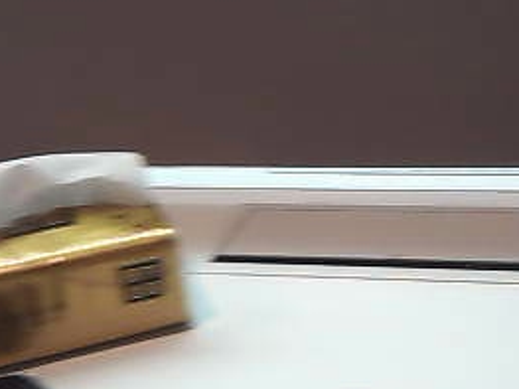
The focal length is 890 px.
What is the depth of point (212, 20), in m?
0.643
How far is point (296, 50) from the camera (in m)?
0.641
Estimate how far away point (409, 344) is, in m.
0.477
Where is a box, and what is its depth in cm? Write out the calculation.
Location: (70, 281)
Opposite edges: (30, 218), (63, 354)
Size in the image = sqrt((63 - 30)^2 + (354 - 218)^2) = 140 px
Real size ≈ 7.6 cm
Depth = focal length * real size / size in the image = 890 * 7.6 / 140 = 48.3 cm
